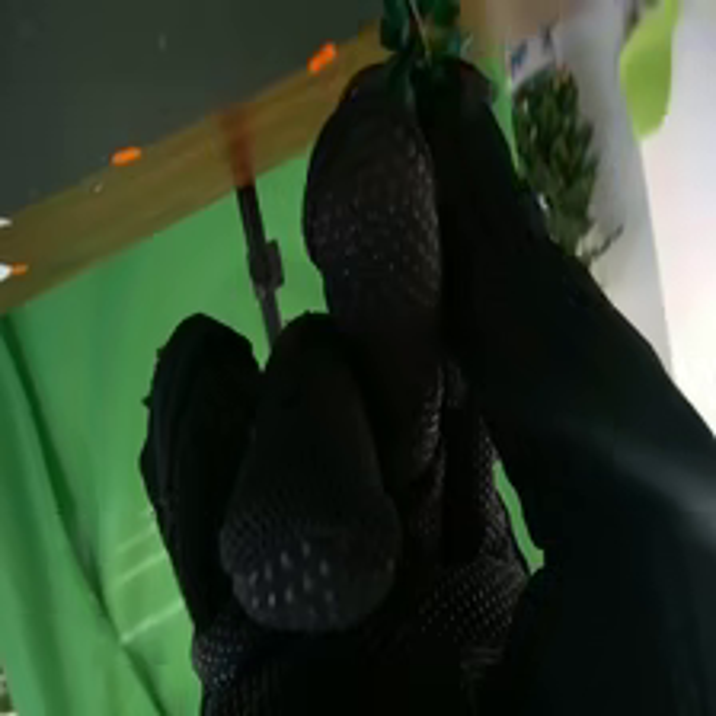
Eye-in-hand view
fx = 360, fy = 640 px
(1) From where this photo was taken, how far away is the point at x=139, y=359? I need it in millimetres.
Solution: 1181 millimetres
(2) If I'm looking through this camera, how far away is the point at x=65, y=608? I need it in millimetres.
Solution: 1160 millimetres
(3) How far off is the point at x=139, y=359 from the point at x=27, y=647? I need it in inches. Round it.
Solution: 24 inches
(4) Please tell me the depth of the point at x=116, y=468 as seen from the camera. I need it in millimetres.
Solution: 1181 millimetres
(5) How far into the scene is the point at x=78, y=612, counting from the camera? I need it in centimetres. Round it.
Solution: 117 centimetres
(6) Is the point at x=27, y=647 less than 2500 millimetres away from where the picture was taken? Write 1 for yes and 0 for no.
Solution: 1
